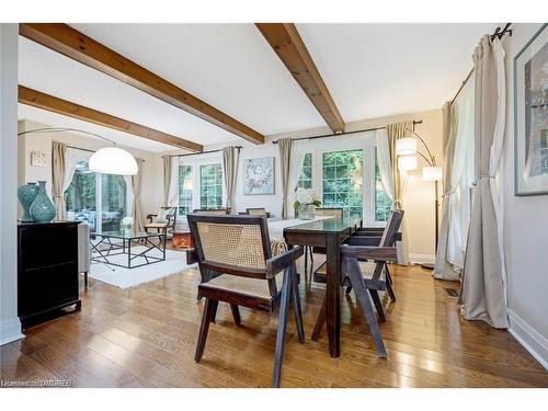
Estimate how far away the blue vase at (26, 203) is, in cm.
196.5
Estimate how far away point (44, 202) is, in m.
1.949
